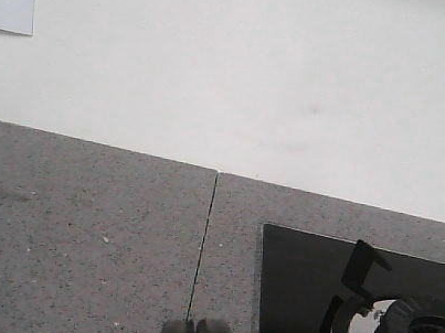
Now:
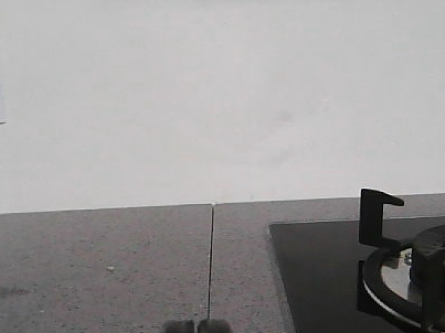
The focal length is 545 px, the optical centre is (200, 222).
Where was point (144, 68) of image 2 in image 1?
[185, 20]
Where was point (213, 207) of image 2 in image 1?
[217, 178]
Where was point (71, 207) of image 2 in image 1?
[79, 136]
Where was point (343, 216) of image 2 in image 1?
[336, 228]
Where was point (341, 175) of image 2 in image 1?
[348, 180]
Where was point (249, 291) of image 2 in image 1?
[225, 311]
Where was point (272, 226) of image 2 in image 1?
[266, 226]
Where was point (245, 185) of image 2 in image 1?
[254, 163]
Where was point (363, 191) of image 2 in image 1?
[360, 237]
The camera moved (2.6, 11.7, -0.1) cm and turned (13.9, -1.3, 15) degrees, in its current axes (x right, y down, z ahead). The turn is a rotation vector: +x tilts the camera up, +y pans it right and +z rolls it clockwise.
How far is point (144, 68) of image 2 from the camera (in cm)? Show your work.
Match in image 1: (185, 20)
Lens distortion: small
With the camera's turn undone = (185, 20) rotated by (-13.9, 1.3, -15) degrees = (166, 168)
Parallax in y = 168 − 68 = 100 px
Pixels from centre = 168 − 222 = -54 px
Depth = (focal length × move down − pixels from centre × move ahead) ÷ parallax = (545 × 11.7 − (-54) × (-0.1)) ÷ 100 = (6376.5 − 5.4) ÷ 100 = 6371.1 ÷ 100 = 63.7 cm
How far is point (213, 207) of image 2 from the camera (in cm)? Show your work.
Match in image 1: (217, 178)
Lens distortion: small
With the camera's turn undone = (217, 178) rotated by (-13.9, 1.3, -15) degrees = (235, 305)
Parallax in y = 305 − 207 = 98 px
Pixels from centre = 305 − 222 = 83 px
Depth = (focal length × move down − pixels from centre × move ahead) ÷ parallax = (545 × 11.7 − 83 × (-0.1)) ÷ 98 = (6376.5 − (-8.3)) ÷ 98 = 6384.8 ÷ 98 = 65.2 cm
